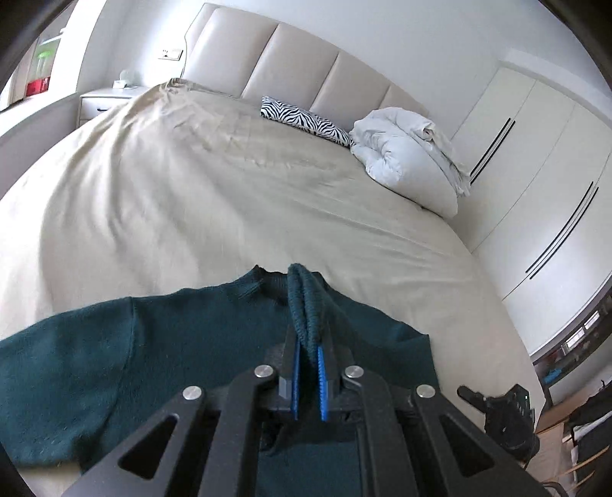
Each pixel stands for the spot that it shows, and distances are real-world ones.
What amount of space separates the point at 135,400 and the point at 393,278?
49.6cm

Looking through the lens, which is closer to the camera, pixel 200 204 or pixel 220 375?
pixel 220 375

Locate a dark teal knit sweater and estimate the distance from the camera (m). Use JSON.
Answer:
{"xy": [115, 363], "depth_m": 0.142}

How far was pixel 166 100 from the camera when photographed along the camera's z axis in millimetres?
678

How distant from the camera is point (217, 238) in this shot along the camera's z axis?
0.324 meters

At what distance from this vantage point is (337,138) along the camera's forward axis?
1212 millimetres

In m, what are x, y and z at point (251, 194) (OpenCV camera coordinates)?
(-0.109, -0.142, 0.454)

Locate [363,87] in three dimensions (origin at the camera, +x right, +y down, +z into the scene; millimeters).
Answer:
(408, -1224, 1249)

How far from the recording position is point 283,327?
266 mm

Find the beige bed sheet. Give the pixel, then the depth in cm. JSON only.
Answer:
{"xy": [191, 199], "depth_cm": 35.4}

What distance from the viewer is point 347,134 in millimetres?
1264

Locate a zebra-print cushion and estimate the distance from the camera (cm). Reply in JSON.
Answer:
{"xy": [306, 121], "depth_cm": 111.5}

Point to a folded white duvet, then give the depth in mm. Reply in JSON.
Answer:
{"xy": [406, 161], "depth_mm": 905}

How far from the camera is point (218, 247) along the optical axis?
314 millimetres

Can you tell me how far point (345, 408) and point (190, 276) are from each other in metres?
0.250

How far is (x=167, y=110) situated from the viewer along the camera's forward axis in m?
0.595

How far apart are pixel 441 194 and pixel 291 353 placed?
127.3 centimetres

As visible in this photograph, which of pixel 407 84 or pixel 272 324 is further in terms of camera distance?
pixel 407 84

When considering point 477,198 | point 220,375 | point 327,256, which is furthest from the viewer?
point 477,198

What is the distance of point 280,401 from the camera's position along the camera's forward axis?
2.69 inches

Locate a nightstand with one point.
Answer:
(100, 101)

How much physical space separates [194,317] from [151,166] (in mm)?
334

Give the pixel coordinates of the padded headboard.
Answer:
(298,61)
